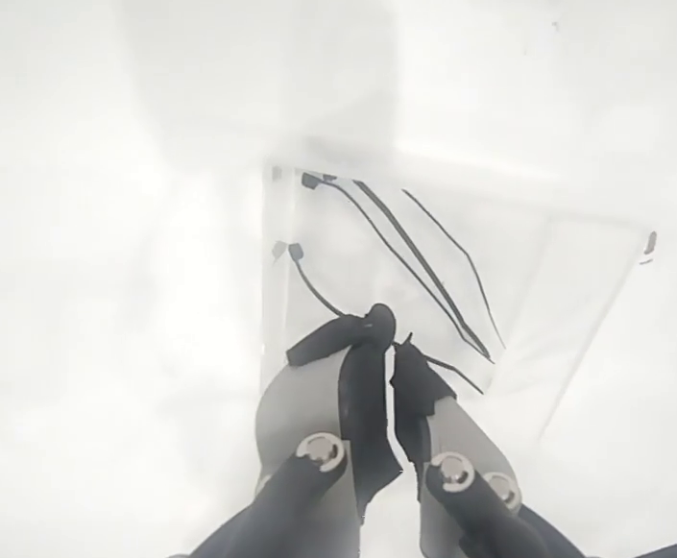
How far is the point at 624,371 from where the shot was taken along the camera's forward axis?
165 millimetres

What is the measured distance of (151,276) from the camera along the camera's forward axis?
0.513ft

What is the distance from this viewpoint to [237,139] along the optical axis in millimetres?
139

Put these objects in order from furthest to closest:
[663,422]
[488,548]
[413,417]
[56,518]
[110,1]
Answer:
1. [56,518]
2. [663,422]
3. [110,1]
4. [413,417]
5. [488,548]

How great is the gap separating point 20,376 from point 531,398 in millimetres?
203

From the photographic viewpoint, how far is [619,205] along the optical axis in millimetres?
140

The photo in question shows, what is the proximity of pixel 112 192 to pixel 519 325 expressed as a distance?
14.3 centimetres

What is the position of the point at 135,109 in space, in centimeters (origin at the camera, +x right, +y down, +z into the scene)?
(-5.4, -4.4, 13.8)

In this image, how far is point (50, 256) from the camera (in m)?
0.15

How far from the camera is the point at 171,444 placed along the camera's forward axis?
18.5 centimetres

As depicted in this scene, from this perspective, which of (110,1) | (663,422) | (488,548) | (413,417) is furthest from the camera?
(663,422)

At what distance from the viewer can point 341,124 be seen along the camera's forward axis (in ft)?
0.45

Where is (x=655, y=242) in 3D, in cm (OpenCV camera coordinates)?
(11.3, -1.2, 14.4)

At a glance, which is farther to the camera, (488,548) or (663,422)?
(663,422)

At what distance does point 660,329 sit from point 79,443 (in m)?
0.24

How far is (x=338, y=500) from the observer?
0.269ft

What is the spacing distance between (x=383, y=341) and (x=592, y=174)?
0.283 feet

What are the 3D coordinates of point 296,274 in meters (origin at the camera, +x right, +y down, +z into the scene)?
(-0.013, 0.000, 0.154)

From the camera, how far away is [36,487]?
0.20 m

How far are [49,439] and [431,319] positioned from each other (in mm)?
167

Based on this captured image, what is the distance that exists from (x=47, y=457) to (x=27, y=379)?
0.138 feet

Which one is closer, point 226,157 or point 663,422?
point 226,157
